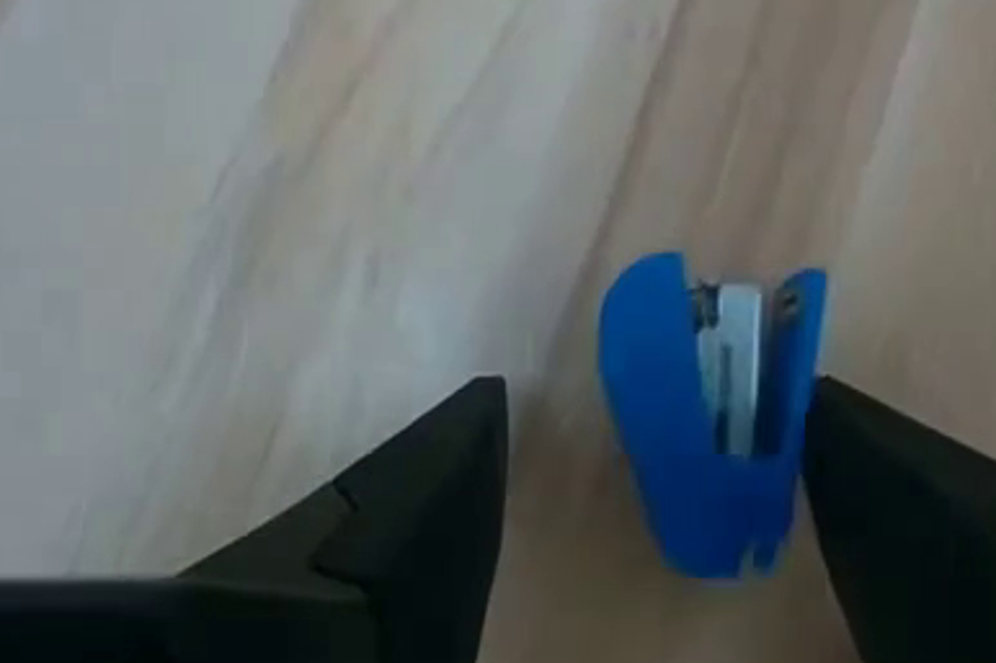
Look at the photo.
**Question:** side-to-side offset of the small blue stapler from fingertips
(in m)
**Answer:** Something like 0.003 metres to the right.

